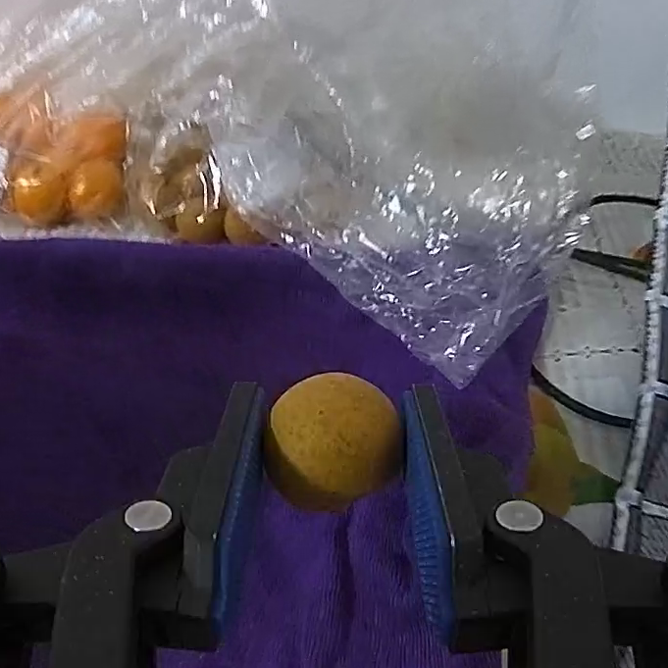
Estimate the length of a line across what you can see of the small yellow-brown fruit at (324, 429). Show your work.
Actual size ~ 2.5 cm
Edge pixels: (297, 384), (365, 494)
Apparent size = sqrt((365 - 297)**2 + (494 - 384)**2) = 129 px
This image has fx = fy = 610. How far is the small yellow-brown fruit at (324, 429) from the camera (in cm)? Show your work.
Distance from the camera = focal length * actual size / apparent size = 610 * 2.5 / 129 = 11.8 cm
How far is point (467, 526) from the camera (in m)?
0.075
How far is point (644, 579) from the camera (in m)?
0.065
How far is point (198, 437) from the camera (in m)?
0.213
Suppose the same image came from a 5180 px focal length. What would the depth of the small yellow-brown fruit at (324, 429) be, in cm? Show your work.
Distance from the camera = focal length * actual size / apparent size = 5180 * 2.5 / 129 = 100.4 cm
